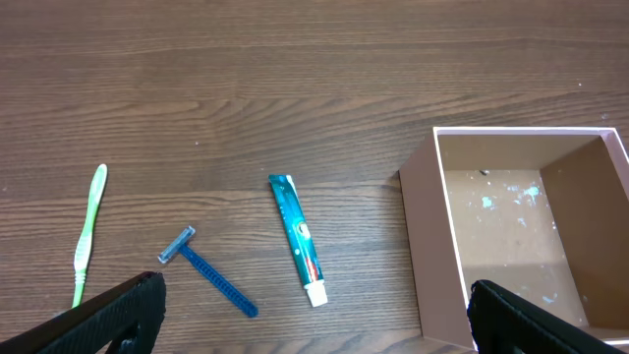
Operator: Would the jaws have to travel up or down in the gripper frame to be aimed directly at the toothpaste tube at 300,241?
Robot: Move down.
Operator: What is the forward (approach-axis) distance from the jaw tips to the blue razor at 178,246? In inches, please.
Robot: I'd say 7.6 in.
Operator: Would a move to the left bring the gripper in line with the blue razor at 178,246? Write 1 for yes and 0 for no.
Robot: 1
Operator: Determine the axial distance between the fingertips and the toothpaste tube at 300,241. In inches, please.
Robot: Looks like 7.7 in.
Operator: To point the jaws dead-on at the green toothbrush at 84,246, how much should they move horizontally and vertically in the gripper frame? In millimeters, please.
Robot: You'd move 239 mm left and 135 mm down.
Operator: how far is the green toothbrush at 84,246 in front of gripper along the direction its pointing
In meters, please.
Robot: Estimated 0.191 m.
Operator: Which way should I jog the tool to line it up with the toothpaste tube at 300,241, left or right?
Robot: Left, that's it.
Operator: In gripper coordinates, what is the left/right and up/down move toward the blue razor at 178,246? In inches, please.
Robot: It's 5.6 in left and 5.4 in down in the gripper's frame.
